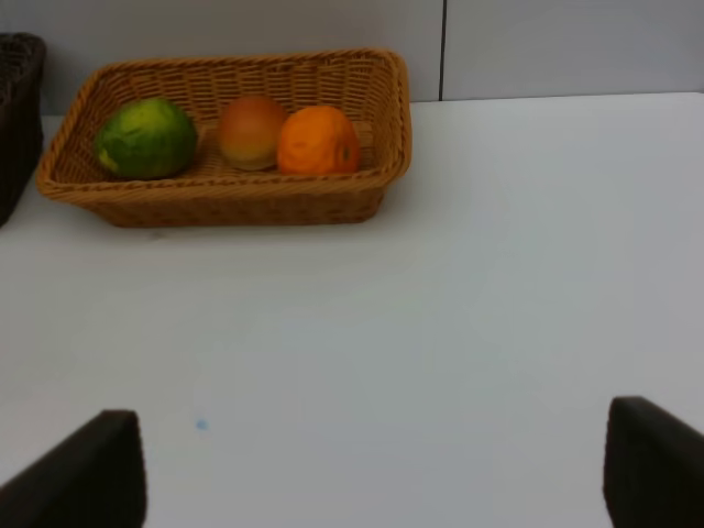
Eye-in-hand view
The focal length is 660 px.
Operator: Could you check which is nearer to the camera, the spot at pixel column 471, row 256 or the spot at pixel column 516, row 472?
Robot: The spot at pixel column 516, row 472 is closer to the camera.
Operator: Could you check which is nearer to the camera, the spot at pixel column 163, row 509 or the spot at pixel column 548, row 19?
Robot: The spot at pixel column 163, row 509 is closer to the camera.
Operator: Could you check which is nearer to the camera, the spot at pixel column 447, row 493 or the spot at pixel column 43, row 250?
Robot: The spot at pixel column 447, row 493 is closer to the camera.
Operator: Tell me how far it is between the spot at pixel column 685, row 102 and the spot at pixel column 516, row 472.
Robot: roughly 18.5 inches
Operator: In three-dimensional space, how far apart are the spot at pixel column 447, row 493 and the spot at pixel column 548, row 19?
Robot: Roughly 18.2 inches.
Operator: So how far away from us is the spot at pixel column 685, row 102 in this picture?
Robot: 26.9 inches or so.
